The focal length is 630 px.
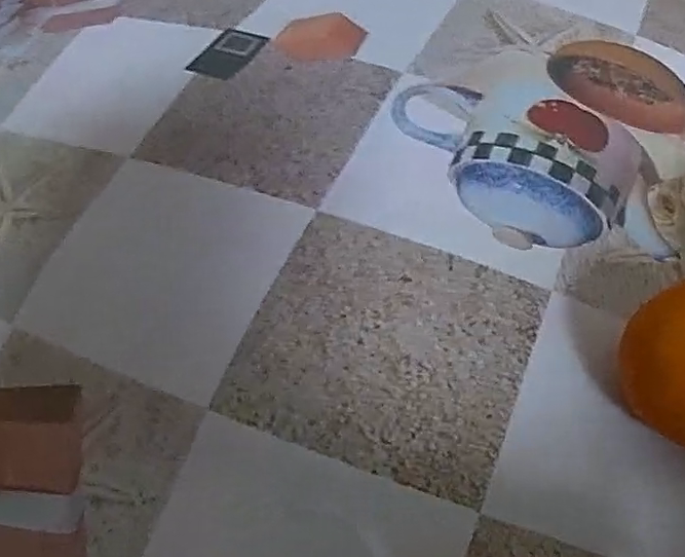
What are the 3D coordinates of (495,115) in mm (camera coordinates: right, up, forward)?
(45, 52, 189)

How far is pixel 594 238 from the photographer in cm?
16.5

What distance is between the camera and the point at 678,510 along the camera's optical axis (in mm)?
123

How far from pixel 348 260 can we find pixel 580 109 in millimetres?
94

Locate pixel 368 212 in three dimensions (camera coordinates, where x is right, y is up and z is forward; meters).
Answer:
(0.006, 0.018, 0.171)

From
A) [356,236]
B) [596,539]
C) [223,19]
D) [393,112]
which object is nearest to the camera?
[596,539]

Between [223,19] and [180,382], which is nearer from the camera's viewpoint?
[180,382]

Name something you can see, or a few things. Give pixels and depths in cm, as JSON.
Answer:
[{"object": "tablecloth", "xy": [327, 320], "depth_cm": 15.4}]

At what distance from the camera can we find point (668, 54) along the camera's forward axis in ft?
0.675

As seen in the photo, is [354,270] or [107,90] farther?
[107,90]

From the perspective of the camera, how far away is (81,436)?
0.463ft

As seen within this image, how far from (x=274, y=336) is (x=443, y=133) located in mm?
80

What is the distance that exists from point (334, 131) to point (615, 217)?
3.39 inches

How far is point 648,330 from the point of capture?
0.122 m

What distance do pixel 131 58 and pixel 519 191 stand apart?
146 millimetres

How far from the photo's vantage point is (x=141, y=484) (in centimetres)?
13.4

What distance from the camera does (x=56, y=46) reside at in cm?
22.5

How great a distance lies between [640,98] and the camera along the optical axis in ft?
0.636
